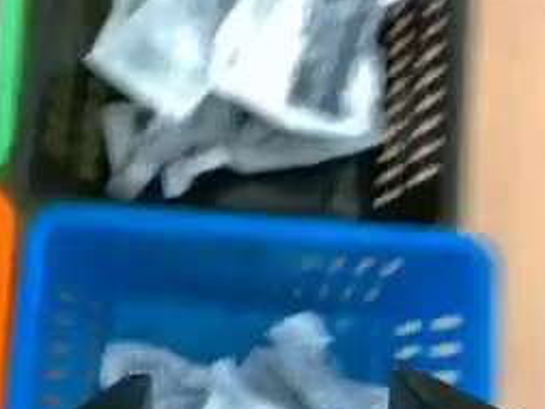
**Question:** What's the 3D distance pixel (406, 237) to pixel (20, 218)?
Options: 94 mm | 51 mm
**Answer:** 94 mm

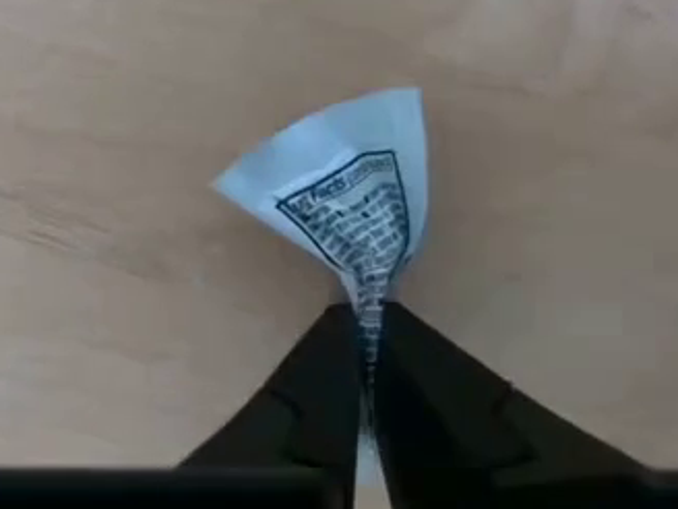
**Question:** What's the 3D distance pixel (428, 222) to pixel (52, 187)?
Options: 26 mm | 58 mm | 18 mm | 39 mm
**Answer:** 58 mm

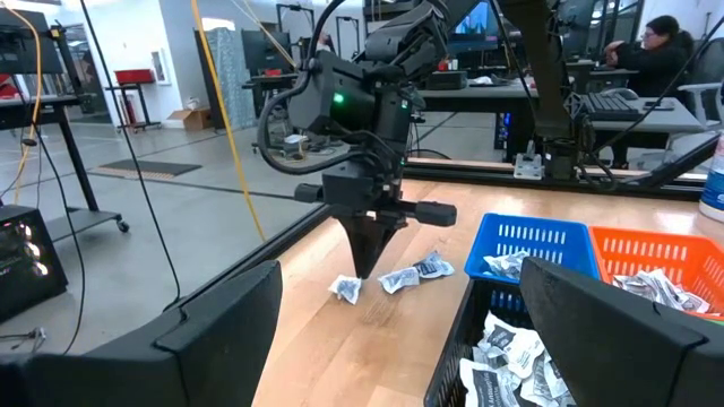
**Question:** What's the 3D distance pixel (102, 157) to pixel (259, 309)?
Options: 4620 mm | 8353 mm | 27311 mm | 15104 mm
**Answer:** 4620 mm

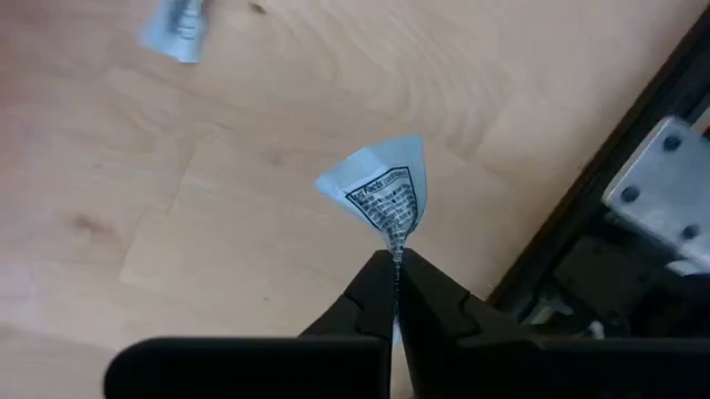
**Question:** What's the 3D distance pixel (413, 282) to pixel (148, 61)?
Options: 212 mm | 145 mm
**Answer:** 145 mm

